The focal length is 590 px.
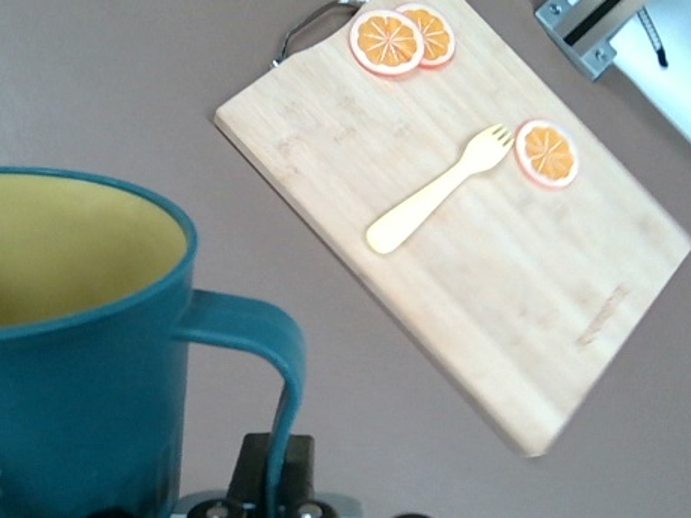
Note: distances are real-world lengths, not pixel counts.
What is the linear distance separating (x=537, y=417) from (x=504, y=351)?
51mm

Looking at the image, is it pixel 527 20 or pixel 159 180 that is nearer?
pixel 159 180

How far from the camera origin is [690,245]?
50.3 centimetres

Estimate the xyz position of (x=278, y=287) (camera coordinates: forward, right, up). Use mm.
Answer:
(399, -46, -20)

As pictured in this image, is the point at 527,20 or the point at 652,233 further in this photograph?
the point at 527,20

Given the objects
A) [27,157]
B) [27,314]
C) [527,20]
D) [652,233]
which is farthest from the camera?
[527,20]

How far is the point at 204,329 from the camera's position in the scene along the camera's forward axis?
0.367 feet

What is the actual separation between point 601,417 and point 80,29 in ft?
1.563

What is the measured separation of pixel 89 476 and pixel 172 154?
0.325 meters

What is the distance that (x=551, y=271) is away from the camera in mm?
452

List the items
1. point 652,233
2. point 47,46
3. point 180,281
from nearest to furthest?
point 180,281, point 47,46, point 652,233

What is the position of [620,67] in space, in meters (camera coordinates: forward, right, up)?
(0.561, 0.256, 0.179)

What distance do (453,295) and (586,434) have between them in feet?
0.489

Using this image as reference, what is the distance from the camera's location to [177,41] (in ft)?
1.393

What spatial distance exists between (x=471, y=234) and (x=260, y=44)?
215 mm

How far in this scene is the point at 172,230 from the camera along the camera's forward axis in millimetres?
127

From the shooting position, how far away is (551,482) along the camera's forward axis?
0.423 m

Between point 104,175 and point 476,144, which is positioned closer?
point 104,175

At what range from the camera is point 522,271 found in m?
0.444

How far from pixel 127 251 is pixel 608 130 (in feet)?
1.627

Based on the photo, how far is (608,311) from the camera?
458 millimetres

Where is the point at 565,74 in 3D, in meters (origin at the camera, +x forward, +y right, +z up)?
(0.530, 0.194, 0.163)

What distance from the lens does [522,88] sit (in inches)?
19.37
